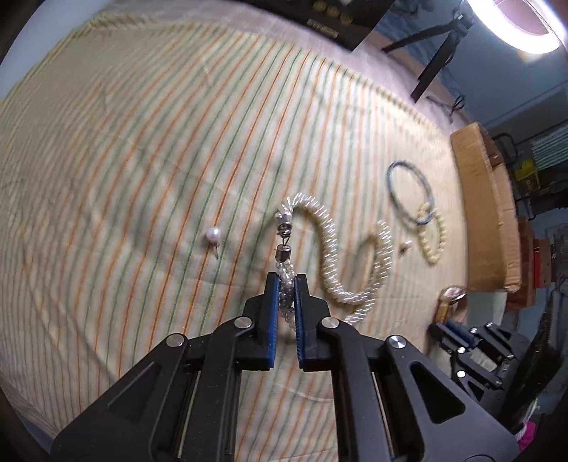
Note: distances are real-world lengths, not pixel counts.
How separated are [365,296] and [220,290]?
4.08 inches

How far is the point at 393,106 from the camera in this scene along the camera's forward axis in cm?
22.0

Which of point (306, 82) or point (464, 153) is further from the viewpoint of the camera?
point (464, 153)

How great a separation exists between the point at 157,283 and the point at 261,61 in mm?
203

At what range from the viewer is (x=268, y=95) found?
0.16 meters

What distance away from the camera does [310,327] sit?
78 millimetres

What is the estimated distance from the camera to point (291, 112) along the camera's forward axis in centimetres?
16.3

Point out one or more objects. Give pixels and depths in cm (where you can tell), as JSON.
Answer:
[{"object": "pearl necklace", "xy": [333, 256]}, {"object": "striped cloth", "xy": [141, 141], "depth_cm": 11.6}, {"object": "single pearl earring", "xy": [212, 235], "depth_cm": 12.1}]

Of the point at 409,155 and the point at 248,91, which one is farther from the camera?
the point at 409,155

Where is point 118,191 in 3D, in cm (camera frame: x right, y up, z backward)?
(-10.4, 2.1, -10.6)

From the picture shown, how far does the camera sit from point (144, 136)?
11.7 centimetres

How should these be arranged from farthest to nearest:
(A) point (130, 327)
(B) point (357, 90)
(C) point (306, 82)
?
(B) point (357, 90) > (C) point (306, 82) > (A) point (130, 327)

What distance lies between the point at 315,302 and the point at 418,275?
5.60 inches

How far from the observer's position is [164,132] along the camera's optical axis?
0.403 feet

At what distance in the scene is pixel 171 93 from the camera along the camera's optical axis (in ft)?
0.42

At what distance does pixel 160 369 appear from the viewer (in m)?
0.05

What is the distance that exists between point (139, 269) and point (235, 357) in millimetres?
82

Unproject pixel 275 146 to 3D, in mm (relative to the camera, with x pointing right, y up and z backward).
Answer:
(-7, 56, -151)
